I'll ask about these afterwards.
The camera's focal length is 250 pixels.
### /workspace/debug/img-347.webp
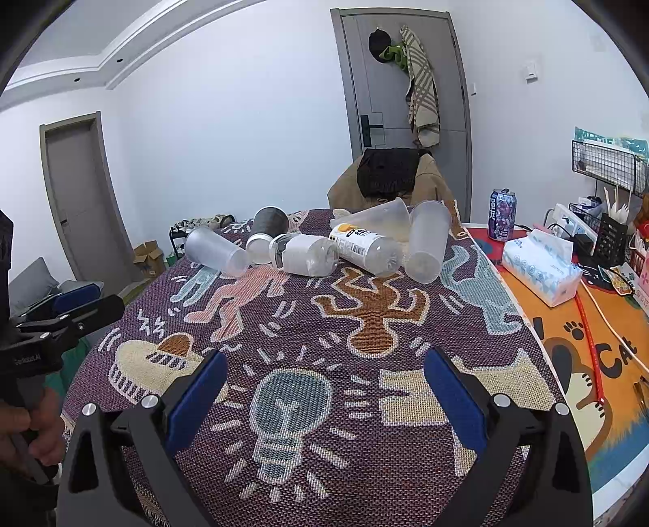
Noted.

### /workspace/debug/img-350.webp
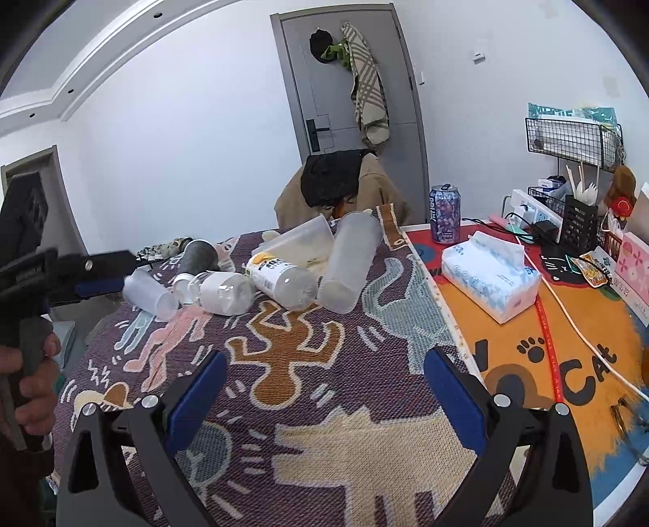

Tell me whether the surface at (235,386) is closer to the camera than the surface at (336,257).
Yes.
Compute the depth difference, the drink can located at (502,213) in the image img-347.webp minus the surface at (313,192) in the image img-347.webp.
-139.7 cm.
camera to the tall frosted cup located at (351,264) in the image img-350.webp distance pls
35.1 cm.
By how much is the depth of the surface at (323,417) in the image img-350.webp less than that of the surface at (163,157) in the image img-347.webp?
153.4 cm.
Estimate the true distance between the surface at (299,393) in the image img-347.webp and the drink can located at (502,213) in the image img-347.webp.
52.0 cm.
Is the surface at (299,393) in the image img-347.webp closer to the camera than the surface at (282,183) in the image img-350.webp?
Yes.
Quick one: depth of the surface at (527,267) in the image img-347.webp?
30.2 cm.
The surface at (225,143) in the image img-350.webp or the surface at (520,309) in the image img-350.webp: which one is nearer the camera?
The surface at (520,309) in the image img-350.webp.
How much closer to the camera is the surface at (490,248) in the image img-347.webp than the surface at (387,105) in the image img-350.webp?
93.6 cm.
